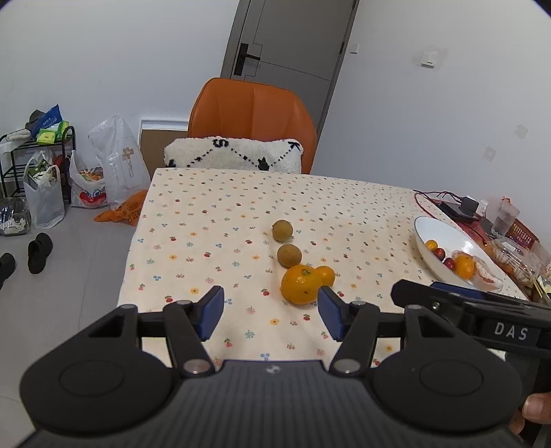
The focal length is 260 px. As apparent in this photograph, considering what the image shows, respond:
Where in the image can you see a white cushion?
(234,155)

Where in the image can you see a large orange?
[299,284]

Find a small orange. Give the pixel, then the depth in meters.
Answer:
(326,275), 0.255 meters

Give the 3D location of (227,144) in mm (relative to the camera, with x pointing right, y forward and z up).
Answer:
(-135, 731, 256)

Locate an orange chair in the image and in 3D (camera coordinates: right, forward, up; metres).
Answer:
(252, 121), at (-0.072, 0.877, 0.398)

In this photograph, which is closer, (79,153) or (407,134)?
(407,134)

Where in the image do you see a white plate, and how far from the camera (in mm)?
(444, 233), 431 mm

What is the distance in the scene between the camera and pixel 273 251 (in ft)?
0.99

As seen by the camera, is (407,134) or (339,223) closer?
(339,223)

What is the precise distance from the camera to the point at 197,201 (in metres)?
0.36

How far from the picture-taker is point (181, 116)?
157.9 cm

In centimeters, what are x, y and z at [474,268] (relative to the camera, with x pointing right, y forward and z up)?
(33.6, 32.5, -6.5)

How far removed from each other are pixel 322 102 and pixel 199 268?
1.98 metres

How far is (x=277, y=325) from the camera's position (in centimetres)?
21.1

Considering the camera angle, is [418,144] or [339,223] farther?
[418,144]

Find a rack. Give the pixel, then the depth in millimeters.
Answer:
(70, 136), 1217 millimeters

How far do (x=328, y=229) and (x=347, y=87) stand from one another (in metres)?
1.74

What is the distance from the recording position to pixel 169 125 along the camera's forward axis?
1.56 meters

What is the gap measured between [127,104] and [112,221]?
79.2 centimetres

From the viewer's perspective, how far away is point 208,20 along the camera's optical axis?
121.6cm

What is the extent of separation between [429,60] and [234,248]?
1490mm

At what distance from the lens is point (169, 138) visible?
1.54 m

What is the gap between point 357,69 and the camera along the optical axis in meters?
1.52
